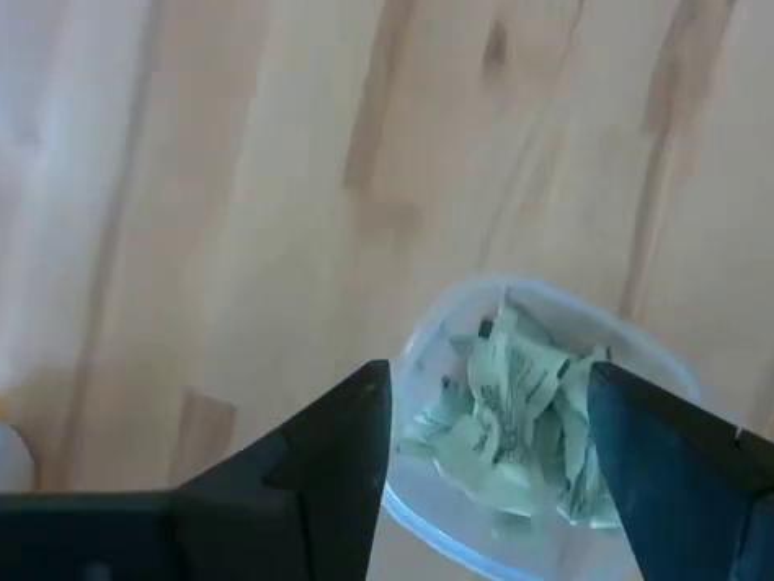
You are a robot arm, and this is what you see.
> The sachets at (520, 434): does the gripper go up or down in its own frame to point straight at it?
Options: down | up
down
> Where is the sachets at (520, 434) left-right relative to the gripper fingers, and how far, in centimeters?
Right by 1.2cm
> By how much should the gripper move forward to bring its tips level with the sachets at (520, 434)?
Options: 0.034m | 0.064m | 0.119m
0.034m
